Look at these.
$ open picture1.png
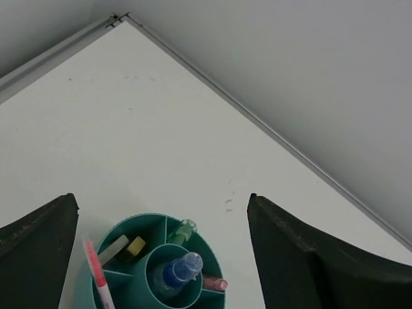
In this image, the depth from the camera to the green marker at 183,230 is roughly 39 cm.
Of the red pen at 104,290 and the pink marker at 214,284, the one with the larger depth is the pink marker.
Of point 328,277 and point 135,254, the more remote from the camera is point 135,254.
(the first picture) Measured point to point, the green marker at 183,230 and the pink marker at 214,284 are 7 cm apart.
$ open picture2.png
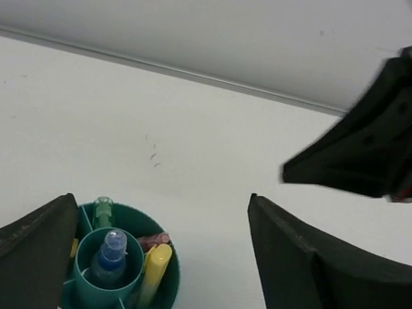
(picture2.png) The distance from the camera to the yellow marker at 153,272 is 32 cm.
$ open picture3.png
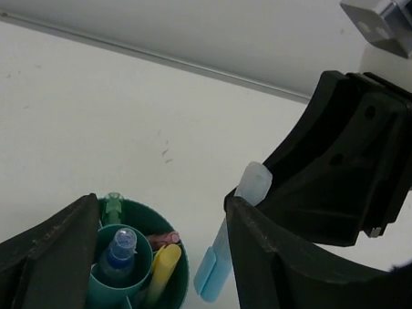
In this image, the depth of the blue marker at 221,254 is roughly 25 cm.
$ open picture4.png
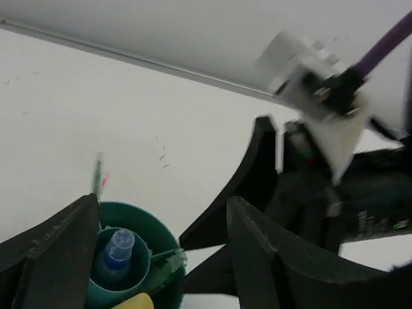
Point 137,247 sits 34 cm from the camera.
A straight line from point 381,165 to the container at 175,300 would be 23 cm long.
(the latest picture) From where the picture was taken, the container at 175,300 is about 35 cm away.
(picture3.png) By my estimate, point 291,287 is 7 cm from the camera.
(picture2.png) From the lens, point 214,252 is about 50 cm away.
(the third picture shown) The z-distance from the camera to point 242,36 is 74 cm.
